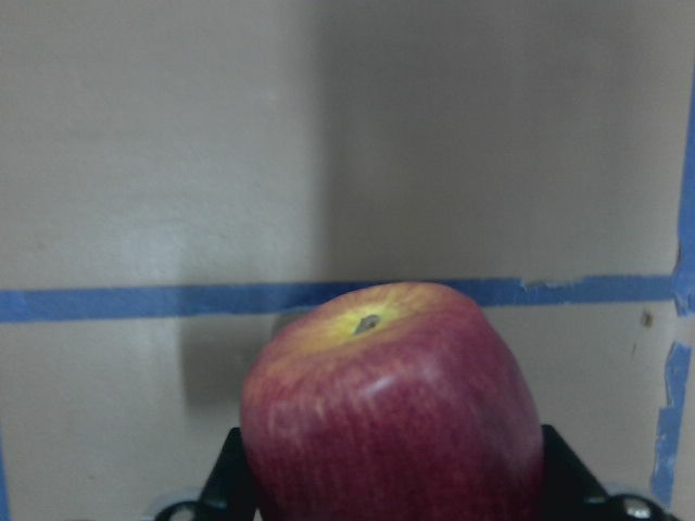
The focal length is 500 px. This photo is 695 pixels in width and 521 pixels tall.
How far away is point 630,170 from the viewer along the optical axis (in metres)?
0.17

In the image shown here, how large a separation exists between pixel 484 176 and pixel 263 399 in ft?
0.32

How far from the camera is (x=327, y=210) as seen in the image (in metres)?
0.16

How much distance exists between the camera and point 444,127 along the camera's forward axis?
15.9 centimetres

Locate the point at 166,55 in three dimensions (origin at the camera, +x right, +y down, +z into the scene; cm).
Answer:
(-5.3, -5.9, 14.5)

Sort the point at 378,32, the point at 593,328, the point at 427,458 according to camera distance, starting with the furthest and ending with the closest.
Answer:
the point at 593,328, the point at 378,32, the point at 427,458

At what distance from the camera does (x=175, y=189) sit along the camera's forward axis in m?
0.15

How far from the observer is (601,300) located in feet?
0.58

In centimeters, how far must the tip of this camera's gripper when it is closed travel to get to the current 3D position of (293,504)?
4.9

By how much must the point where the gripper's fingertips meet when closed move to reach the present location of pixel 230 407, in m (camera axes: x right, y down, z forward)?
(-0.052, -0.009, 0.007)

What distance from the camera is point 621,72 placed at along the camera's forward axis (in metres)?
0.16

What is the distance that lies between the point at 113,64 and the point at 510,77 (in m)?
0.12

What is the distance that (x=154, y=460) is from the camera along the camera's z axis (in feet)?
0.55

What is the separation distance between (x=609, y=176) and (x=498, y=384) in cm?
8.9

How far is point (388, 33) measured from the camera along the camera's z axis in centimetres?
15.1

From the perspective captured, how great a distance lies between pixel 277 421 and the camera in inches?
4.68

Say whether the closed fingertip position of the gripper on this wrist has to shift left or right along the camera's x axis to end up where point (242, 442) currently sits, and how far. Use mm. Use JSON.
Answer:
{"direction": "left", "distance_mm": 42}

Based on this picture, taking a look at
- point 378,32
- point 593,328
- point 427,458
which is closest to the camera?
point 427,458

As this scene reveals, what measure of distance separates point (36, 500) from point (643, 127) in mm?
236

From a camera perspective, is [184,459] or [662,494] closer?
[184,459]

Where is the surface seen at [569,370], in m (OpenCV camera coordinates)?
(0.079, 0.039, 0.181)

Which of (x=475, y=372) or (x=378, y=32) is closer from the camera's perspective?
(x=475, y=372)

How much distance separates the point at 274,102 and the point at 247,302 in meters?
0.06

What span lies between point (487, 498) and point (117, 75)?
148 millimetres

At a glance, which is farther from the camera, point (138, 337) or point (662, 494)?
point (662, 494)

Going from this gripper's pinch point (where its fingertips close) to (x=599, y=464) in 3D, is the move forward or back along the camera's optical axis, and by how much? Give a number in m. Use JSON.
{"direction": "forward", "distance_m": 0.030}

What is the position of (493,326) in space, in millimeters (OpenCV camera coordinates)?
(49, 22, 174)
